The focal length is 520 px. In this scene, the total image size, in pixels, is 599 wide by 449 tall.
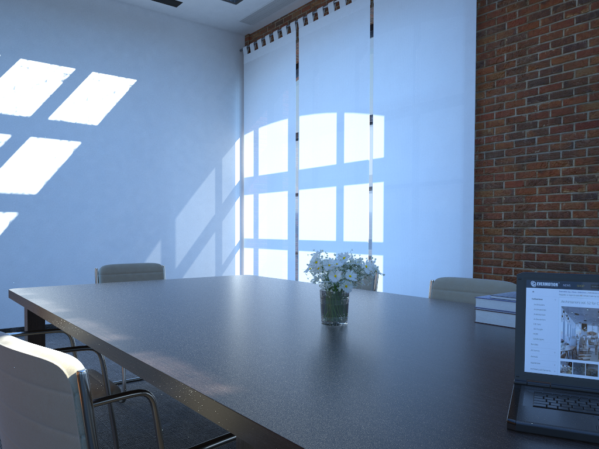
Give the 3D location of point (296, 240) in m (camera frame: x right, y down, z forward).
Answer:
(-0.05, -0.07, 7.41)

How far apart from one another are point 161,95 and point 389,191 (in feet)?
11.2

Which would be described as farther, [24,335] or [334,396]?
[24,335]

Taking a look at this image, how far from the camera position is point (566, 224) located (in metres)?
3.95

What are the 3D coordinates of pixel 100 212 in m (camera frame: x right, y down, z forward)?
(-2.43, -0.40, 6.31)

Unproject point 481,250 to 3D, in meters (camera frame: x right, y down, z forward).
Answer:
(1.59, 0.05, 4.53)

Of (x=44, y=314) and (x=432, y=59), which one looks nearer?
(x=44, y=314)

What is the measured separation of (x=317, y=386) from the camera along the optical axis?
4.14ft

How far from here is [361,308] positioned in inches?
99.6

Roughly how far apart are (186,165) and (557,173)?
465cm

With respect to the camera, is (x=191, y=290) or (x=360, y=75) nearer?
(x=191, y=290)

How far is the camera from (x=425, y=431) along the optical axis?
985 millimetres

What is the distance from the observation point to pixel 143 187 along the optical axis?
261 inches

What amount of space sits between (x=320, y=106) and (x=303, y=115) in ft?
1.02

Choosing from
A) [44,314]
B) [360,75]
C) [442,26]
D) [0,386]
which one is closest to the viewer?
[0,386]

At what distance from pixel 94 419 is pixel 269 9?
642 centimetres

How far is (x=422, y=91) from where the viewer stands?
4916mm

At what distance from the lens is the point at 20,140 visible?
18.9ft

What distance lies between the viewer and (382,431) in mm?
982

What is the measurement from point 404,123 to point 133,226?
360cm

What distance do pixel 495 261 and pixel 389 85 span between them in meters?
2.08

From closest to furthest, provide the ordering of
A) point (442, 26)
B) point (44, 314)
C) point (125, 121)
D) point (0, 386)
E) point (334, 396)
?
point (334, 396), point (0, 386), point (44, 314), point (442, 26), point (125, 121)

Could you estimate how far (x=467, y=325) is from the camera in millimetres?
2075
